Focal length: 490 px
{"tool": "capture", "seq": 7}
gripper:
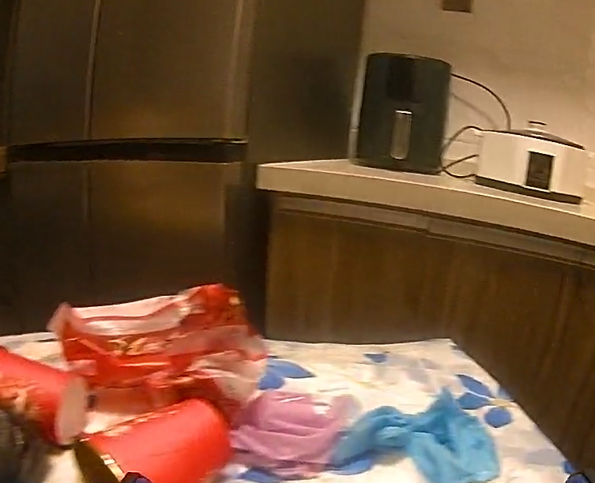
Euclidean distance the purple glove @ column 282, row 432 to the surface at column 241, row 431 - 3.0 centimetres
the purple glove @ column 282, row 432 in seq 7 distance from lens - 30.9 centimetres
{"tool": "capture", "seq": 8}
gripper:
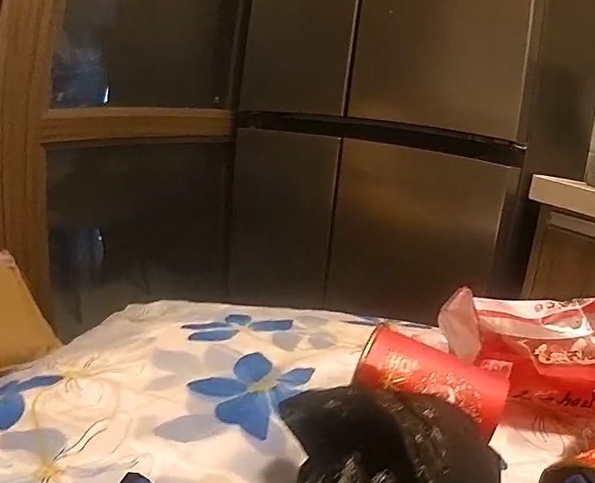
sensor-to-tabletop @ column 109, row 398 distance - 28.5 centimetres
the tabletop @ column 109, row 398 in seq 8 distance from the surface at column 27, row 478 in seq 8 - 9.1 centimetres
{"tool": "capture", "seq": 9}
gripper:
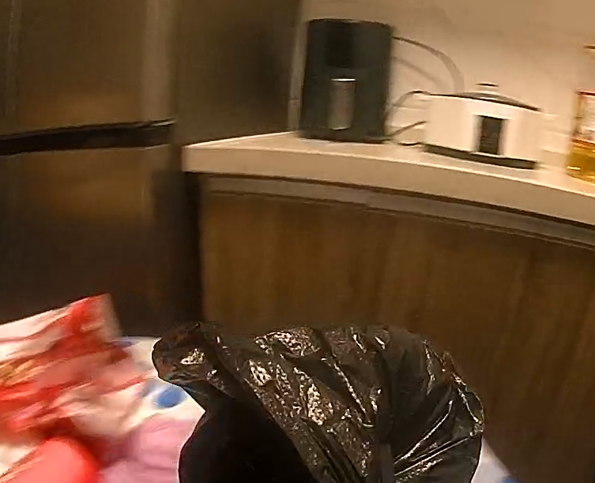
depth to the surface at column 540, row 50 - 114.6 centimetres
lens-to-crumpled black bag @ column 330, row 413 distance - 9.7 centimetres
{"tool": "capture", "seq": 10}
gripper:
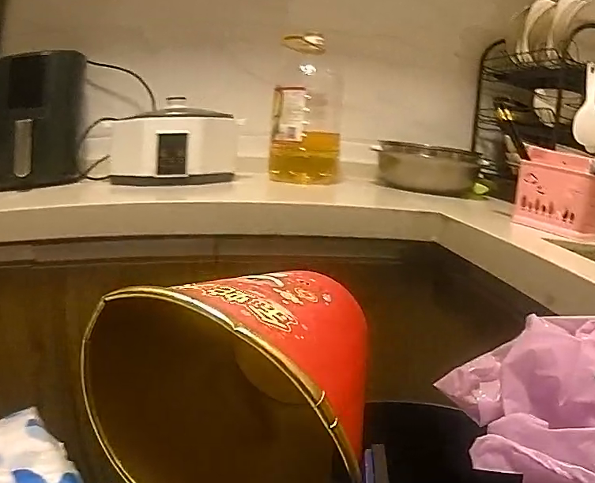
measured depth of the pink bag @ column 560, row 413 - 14.2 centimetres
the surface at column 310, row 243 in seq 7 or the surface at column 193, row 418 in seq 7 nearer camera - The surface at column 193, row 418 in seq 7
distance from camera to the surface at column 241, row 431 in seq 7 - 31.7 centimetres
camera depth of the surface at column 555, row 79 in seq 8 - 85.9 centimetres
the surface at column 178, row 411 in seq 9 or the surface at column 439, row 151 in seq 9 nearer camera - The surface at column 178, row 411 in seq 9
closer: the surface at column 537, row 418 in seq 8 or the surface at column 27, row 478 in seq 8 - The surface at column 27, row 478 in seq 8
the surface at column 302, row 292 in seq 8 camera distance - 112.0 centimetres
